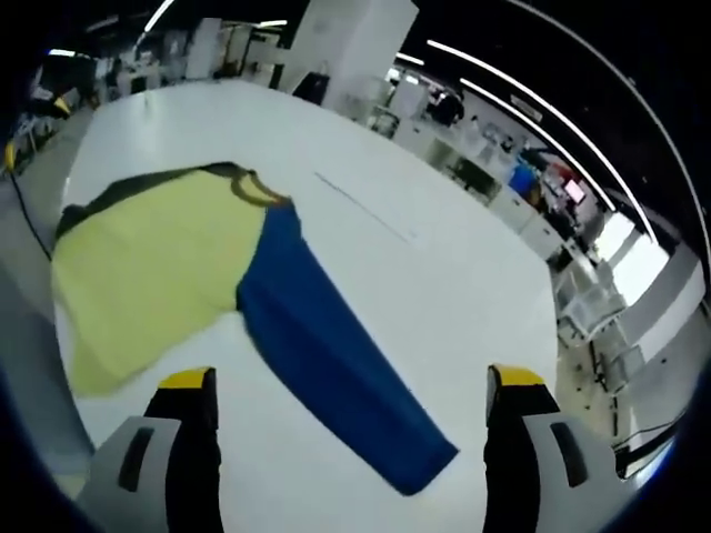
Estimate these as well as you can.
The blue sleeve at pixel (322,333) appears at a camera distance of 10.0 inches.
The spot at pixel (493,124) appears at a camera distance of 175.1 inches.
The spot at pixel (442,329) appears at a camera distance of 12.7 inches.
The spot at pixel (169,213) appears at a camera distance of 11.0 inches.
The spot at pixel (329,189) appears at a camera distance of 18.6 inches.
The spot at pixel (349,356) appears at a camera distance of 9.7 inches.
